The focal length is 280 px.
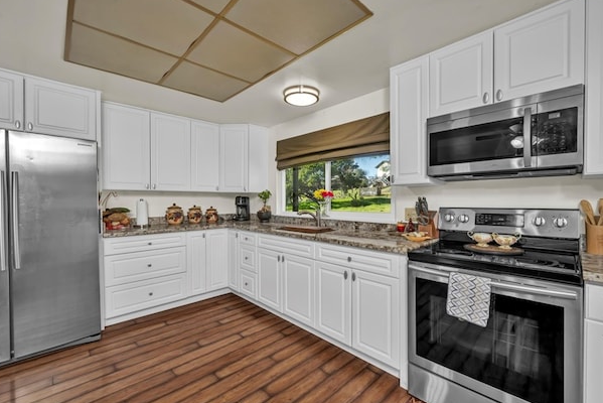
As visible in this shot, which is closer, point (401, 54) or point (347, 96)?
point (401, 54)

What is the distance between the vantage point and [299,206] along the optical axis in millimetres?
3794

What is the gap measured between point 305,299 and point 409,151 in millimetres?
1519

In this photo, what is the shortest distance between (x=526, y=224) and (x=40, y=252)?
11.7 ft

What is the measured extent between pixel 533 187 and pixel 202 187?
3.41 metres

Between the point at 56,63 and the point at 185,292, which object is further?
the point at 185,292

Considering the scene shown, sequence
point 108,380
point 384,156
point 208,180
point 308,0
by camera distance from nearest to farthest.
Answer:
1. point 308,0
2. point 108,380
3. point 384,156
4. point 208,180

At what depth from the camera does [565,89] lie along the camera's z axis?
1477 mm

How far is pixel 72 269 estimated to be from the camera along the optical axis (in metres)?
2.41

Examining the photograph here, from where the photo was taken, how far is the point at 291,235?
2595 mm

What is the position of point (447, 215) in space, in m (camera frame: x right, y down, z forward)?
(1.14, 0.11, 2.17)

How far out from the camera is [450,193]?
87.5 inches

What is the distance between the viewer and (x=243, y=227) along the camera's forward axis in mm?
3283

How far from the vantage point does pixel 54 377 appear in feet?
6.58

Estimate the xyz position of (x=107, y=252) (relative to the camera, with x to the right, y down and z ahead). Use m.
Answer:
(-1.88, 0.49, 2.77)

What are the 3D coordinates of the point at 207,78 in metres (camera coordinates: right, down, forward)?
(-0.79, -1.04, 2.41)

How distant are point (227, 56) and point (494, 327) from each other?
7.74 ft

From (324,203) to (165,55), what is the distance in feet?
6.52

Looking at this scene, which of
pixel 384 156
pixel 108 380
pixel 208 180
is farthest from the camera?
pixel 208 180

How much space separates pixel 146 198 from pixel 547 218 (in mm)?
4003

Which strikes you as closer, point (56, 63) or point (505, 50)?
point (505, 50)

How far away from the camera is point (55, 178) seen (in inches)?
91.9

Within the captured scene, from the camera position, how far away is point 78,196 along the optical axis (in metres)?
2.43
